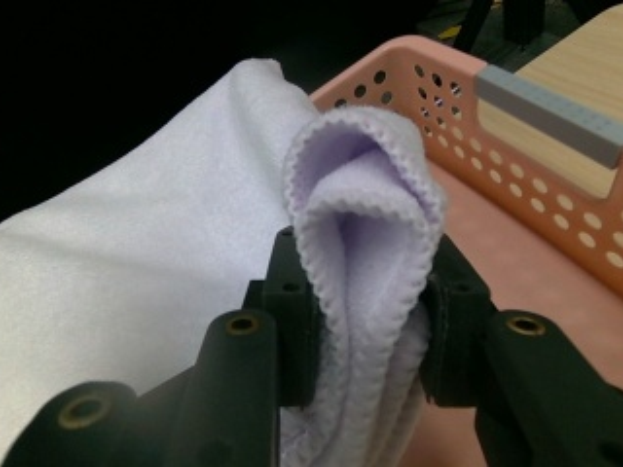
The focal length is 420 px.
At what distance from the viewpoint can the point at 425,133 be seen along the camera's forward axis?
0.28m

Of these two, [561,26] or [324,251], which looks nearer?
[324,251]

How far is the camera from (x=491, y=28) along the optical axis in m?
1.29

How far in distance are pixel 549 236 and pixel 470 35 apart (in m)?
1.12

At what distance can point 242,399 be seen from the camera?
0.178ft

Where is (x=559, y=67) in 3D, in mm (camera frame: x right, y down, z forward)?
(179, -120, 300)

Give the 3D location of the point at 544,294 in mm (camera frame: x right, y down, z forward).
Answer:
(120, 32, 215)

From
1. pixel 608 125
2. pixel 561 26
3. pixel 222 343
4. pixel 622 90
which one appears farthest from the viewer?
pixel 561 26

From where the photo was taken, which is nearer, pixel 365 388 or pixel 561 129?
pixel 365 388

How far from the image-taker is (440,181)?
28.1 cm

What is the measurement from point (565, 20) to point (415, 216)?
4.676 feet

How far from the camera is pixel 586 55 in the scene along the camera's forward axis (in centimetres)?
29.6

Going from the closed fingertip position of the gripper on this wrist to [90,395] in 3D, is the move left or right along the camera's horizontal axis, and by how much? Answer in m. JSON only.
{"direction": "left", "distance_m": 0.042}

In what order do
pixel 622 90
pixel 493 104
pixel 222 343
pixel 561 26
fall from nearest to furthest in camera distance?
pixel 222 343 → pixel 493 104 → pixel 622 90 → pixel 561 26

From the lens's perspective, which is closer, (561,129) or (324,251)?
(324,251)

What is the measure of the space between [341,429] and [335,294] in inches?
1.07

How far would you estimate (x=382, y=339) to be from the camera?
3.00 inches

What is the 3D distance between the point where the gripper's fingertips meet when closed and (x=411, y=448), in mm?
134

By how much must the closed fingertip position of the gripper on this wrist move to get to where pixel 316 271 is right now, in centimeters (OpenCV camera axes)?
(-1.0, 0.1, -3.4)

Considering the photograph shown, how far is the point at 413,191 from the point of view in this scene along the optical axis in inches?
2.89

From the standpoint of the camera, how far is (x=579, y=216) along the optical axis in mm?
197

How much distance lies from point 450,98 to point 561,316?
12.9 cm

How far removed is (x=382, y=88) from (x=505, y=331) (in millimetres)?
222

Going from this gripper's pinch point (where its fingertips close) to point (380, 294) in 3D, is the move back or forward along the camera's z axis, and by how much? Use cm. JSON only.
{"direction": "back", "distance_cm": 3.4}

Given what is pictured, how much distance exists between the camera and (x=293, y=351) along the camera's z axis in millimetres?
77

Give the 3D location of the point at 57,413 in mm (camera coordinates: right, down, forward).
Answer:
(-33, 24, 56)

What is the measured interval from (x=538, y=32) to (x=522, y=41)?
0.05 meters
